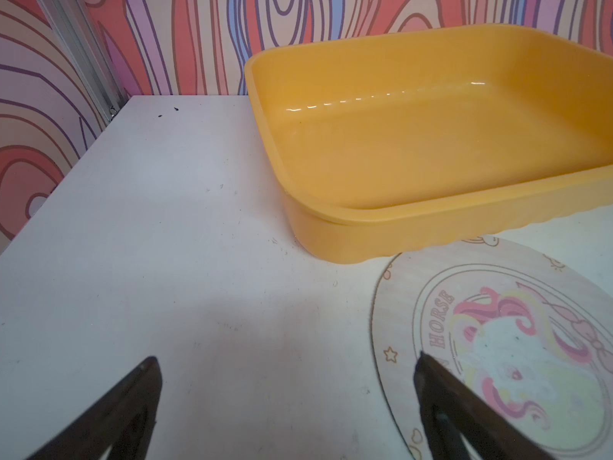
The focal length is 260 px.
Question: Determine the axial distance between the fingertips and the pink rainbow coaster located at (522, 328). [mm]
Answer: roughly 58 millimetres

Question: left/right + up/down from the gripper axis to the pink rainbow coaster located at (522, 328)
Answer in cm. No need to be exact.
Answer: 15 centimetres to the right, 4 centimetres down

